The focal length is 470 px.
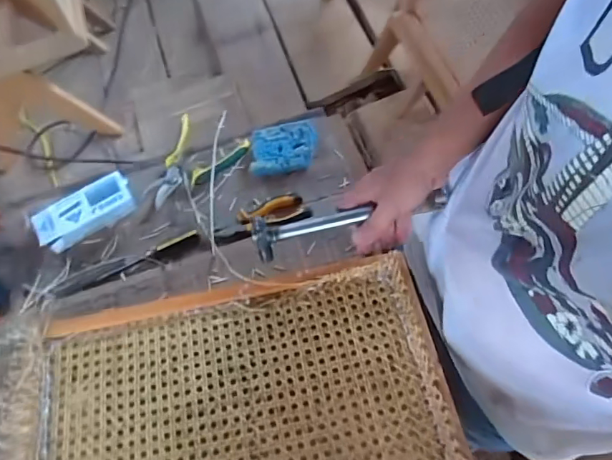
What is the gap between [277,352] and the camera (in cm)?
57.2

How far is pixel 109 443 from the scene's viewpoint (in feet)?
1.744

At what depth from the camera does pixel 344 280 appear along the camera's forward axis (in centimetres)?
61.2

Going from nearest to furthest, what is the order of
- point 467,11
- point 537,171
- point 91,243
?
point 537,171, point 91,243, point 467,11

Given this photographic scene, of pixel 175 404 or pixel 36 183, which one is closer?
pixel 175 404

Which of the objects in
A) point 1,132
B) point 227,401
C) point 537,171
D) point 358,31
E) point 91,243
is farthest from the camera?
point 358,31

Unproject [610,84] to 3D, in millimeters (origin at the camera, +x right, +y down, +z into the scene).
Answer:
(142, -68, 223)

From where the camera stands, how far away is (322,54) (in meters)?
1.849

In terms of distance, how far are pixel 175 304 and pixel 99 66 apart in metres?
1.581

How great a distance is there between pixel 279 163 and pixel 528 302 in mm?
513

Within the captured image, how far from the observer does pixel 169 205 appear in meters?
0.783

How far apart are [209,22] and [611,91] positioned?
196.2 centimetres

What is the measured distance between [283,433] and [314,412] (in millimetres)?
41

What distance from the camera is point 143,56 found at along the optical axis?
1938 mm

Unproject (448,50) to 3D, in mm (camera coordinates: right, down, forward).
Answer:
(413, -520, 1384)

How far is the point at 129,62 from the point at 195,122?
408mm

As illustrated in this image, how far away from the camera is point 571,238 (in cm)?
29.5

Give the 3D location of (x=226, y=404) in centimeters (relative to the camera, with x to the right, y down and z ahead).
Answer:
(-9.2, 20.1, 54.6)

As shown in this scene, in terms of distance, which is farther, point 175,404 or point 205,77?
point 205,77

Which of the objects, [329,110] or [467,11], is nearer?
[467,11]

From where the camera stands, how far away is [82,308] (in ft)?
2.034

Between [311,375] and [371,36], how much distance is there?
5.651 feet

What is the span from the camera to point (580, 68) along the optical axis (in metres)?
0.243
